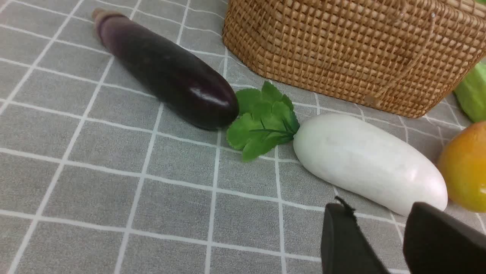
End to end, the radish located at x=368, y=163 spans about 4.7 in.
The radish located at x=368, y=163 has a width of 2.0 in.
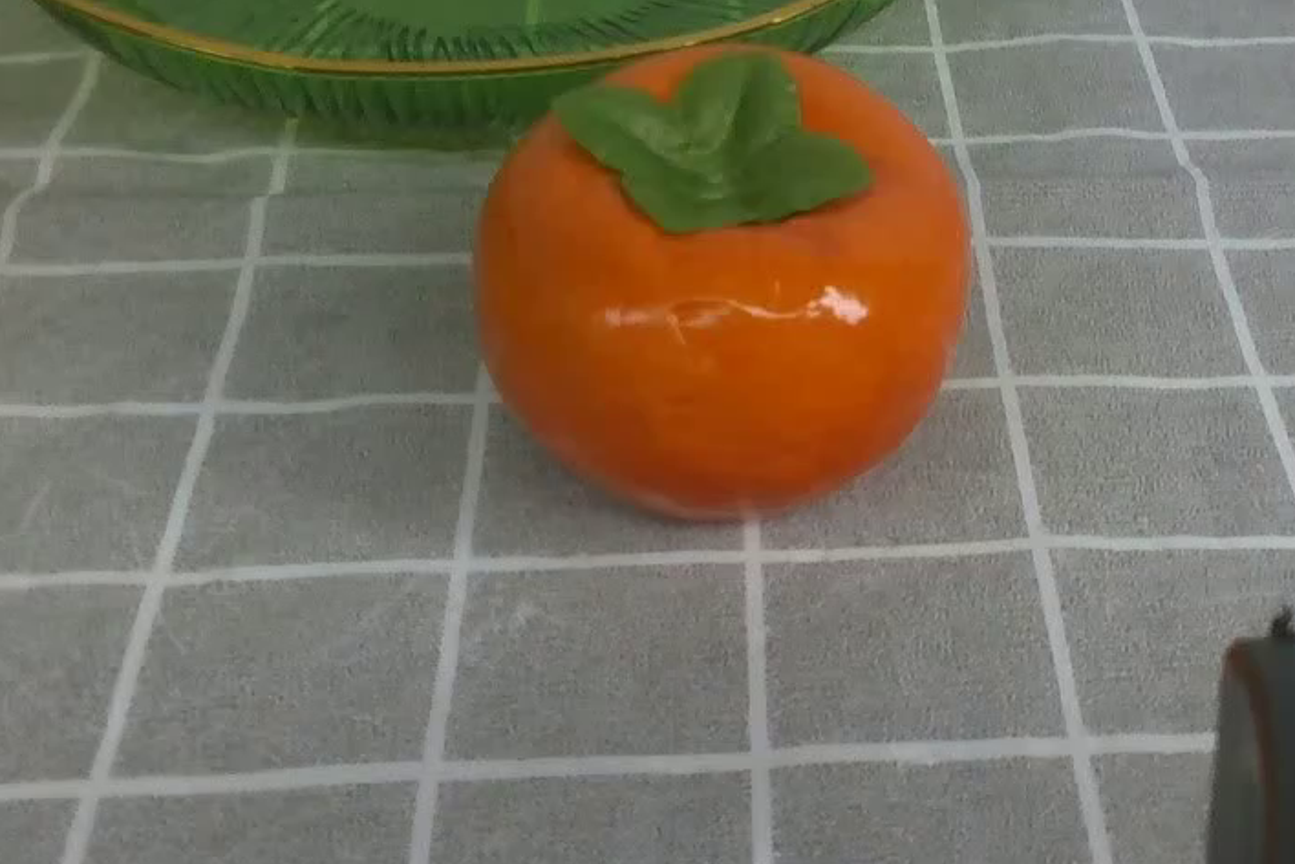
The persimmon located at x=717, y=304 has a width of 3.1 in.
